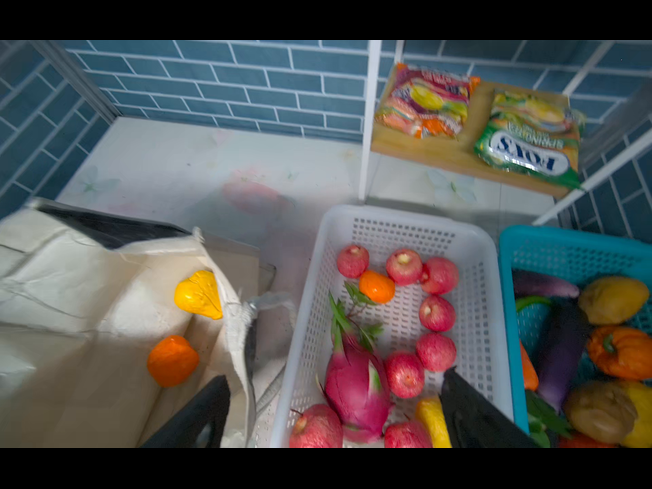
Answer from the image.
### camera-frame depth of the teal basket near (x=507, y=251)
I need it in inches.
Approximately 13 inches.

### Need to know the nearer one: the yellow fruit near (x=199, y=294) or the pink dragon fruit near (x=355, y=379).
The pink dragon fruit.

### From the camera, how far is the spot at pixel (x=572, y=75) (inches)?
Approximately 16 inches.

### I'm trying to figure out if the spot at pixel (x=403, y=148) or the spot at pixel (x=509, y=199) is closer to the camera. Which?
The spot at pixel (x=403, y=148).

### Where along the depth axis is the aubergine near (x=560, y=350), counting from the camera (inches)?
Approximately 13 inches.

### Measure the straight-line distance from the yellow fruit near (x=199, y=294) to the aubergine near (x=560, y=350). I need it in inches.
Approximately 21 inches.

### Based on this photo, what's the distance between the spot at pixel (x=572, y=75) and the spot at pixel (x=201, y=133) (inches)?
Approximately 31 inches.

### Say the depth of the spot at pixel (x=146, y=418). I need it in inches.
Approximately 14 inches.

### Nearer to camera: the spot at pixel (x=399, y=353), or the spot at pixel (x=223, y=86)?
The spot at pixel (x=399, y=353).

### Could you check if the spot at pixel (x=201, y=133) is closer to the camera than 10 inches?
Nope.

